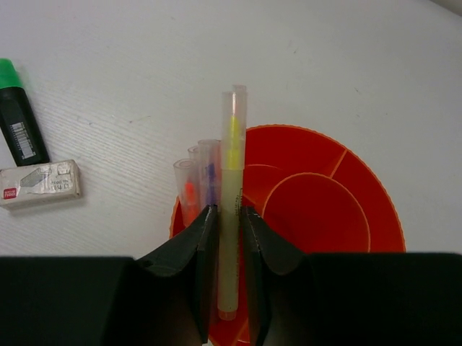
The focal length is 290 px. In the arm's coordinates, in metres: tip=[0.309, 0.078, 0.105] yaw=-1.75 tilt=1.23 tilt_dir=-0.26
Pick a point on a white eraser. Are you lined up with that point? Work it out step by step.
White eraser: pixel (27, 185)
Spot straight below the gripper: (228, 211)
Gap right in the picture ≈ -0.140 m
Gap up in the picture ≈ 0.034 m
Picture right, in the arm's axes = (cos(yaw), sin(yaw)) = (cos(-1.75), sin(-1.75)) = (-0.178, -0.984)
Picture up, in the arm's axes = (-sin(yaw), cos(yaw)) = (0.984, -0.178)
Move = gap right × picture right + gap up × picture up = -0.140 × (-0.178, -0.984) + 0.034 × (0.984, -0.178) = (0.058, 0.132) m
New position = tip + move = (0.309, 0.078) + (0.058, 0.132) = (0.367, 0.210) m
Length of the move = √(0.058² + 0.132²) = 0.144 m
Lined up (within 0.02 m)? 0.144 ≥ 0.02, so no
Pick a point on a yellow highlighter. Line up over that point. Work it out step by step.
Yellow highlighter: pixel (234, 100)
Spot straight below the gripper: (228, 211)
Gap right in the picture ≈ -0.002 m
Gap up in the picture ≈ 0.054 m
Picture right, in the arm's axes = (cos(yaw), sin(yaw)) = (cos(-1.75), sin(-1.75)) = (-0.178, -0.984)
Picture up, in the arm's axes = (-sin(yaw), cos(yaw)) = (0.984, -0.178)
Move = gap right × picture right + gap up × picture up = -0.002 × (-0.178, -0.984) + 0.054 × (0.984, -0.178) = (0.053, -0.008) m
New position = tip + move = (0.309, 0.078) + (0.053, -0.008) = (0.362, 0.070) m
Length of the move = √(0.053² + (-0.008)²) = 0.054 m
Lined up before moving (within 0.02 m)? 0.054 ≥ 0.02, so no
